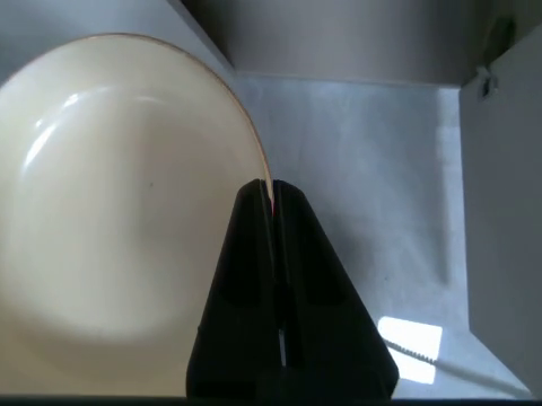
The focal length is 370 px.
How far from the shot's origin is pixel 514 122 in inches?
17.73

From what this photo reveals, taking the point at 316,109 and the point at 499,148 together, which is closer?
the point at 499,148

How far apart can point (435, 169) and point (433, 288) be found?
0.231m

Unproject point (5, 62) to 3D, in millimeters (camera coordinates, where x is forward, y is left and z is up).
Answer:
(662, 508, 269)

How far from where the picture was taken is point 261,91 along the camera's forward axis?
2.629 feet

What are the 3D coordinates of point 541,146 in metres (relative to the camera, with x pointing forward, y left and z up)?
(0.395, -0.274, 0.058)

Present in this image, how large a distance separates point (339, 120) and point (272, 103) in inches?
5.74

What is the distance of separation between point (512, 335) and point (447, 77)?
15.68 inches

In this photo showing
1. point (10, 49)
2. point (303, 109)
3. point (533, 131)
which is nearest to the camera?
point (533, 131)

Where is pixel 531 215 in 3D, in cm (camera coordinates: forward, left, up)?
(42.1, -28.2, -1.4)

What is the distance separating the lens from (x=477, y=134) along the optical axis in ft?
1.848

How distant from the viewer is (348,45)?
2.115 ft

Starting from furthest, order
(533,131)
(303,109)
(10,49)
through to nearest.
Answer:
1. (303,109)
2. (10,49)
3. (533,131)

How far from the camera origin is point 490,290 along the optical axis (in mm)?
536

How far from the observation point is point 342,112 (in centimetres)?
77.4

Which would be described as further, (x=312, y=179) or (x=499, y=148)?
(x=312, y=179)

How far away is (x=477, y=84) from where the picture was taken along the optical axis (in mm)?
560

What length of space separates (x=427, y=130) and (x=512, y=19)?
11.42 inches

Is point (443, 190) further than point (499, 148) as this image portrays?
Yes

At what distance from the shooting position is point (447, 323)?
0.741m

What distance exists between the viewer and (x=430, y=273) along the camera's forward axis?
2.443 ft

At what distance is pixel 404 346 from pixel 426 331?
0.173 feet

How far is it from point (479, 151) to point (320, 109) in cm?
32.4
